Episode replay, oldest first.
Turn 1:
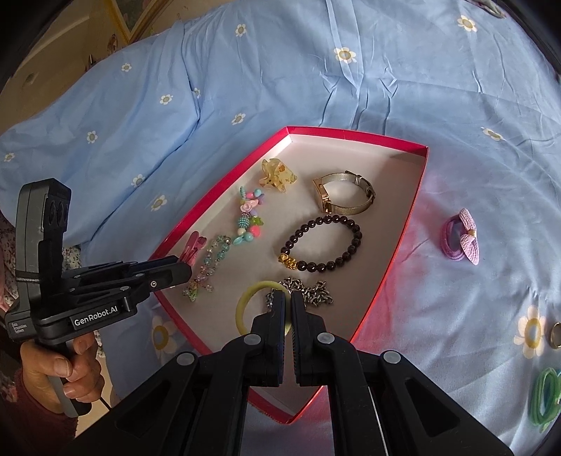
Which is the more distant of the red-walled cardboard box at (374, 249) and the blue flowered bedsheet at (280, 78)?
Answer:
The blue flowered bedsheet, by depth.
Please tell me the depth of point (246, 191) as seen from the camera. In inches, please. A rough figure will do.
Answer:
It's about 11 inches away.
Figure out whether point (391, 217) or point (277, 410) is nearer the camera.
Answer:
Point (277, 410) is nearer.
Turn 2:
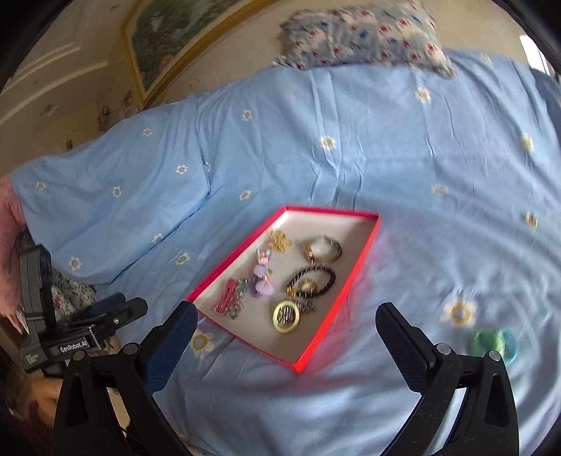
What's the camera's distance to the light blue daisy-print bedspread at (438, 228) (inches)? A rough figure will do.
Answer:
It's roughly 11 inches from the lens.
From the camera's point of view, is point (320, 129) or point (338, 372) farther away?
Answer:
Point (320, 129) is more distant.
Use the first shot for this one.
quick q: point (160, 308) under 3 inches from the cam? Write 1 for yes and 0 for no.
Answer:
0
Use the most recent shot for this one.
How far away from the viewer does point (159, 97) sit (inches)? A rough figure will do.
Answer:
The camera is 45 inches from point (159, 97).
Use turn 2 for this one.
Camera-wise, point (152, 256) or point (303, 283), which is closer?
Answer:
Should be point (303, 283).
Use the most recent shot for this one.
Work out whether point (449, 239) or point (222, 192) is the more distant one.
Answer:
Looks like point (222, 192).
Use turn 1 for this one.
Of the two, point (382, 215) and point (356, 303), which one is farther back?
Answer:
Point (382, 215) is further.
